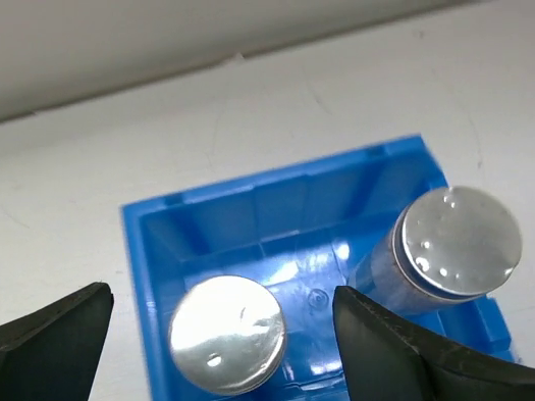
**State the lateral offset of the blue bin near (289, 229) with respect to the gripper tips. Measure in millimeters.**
right by 53 millimeters

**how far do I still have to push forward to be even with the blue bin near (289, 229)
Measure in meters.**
0.151 meters

